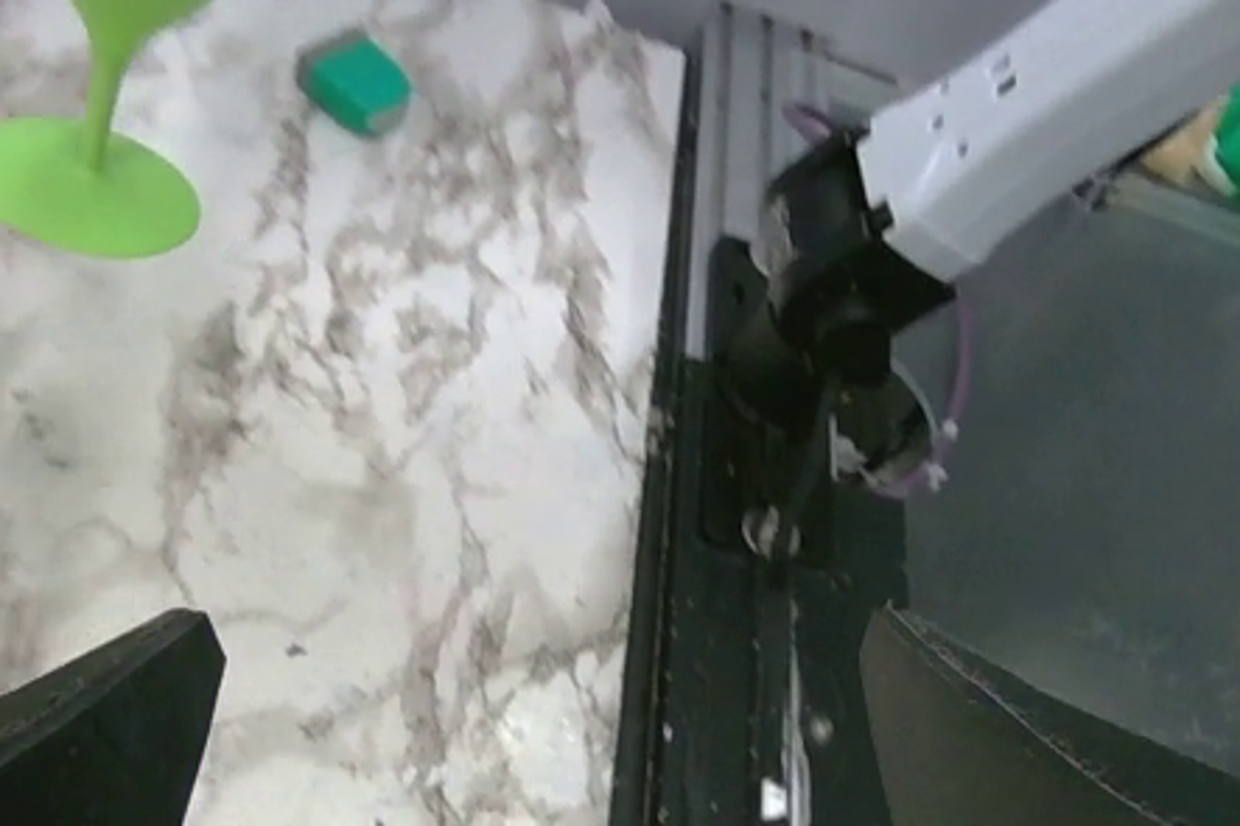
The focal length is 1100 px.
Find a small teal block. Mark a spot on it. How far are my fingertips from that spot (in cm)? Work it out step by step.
Where the fingertips would meet: at (538, 640), depth ≈ 14.9 cm
Small teal block: at (345, 74), depth ≈ 57.2 cm
Ahead = object depth − fingertip depth = 57.2 − 14.9 = 42.3 cm
Right of the fingertips ≈ -12.1 cm
Down from the fingertips ≈ -24.2 cm
Total distance = √(ahead² + right² + down²) = √(42.3² + (-12.1)² + (-24.2)²) = 50.2 cm
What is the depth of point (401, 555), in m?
0.48
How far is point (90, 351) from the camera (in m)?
0.47
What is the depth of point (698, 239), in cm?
62.8
